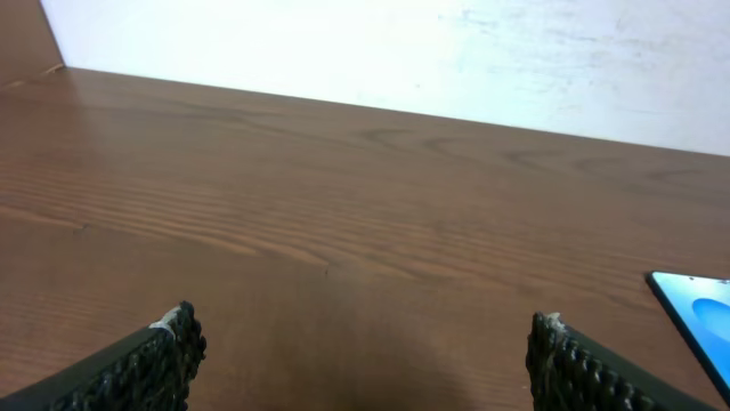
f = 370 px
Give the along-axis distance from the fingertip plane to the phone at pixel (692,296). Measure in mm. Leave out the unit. 176
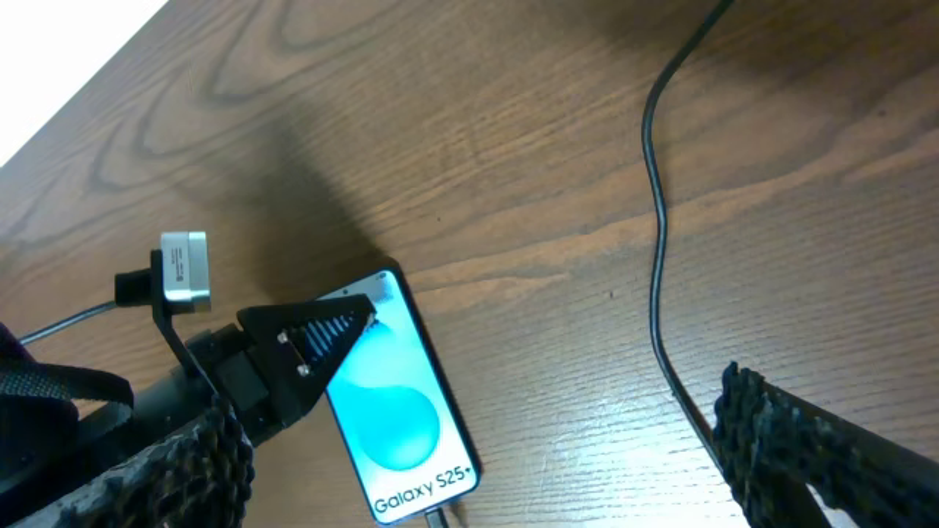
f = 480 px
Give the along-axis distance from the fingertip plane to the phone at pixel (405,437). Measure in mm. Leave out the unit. 173
